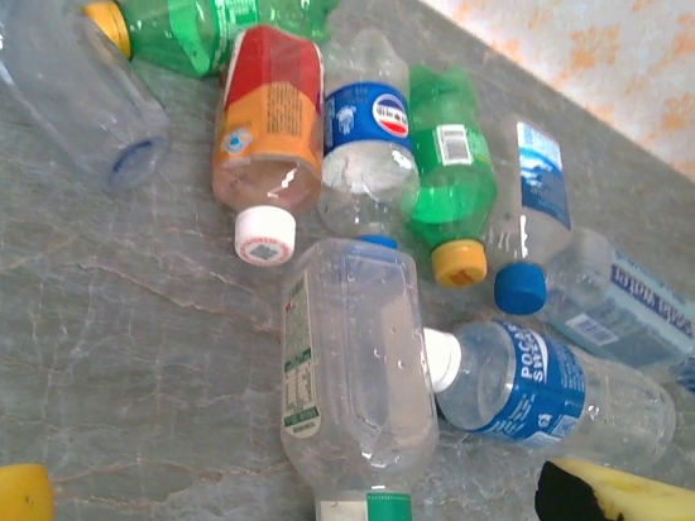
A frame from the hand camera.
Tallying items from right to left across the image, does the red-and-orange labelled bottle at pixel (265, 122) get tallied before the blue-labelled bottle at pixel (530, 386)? no
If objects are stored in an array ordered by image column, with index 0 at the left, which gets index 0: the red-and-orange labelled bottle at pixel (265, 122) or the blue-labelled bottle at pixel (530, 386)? the red-and-orange labelled bottle
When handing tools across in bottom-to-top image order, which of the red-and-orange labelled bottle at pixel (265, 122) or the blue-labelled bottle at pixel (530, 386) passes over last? the red-and-orange labelled bottle
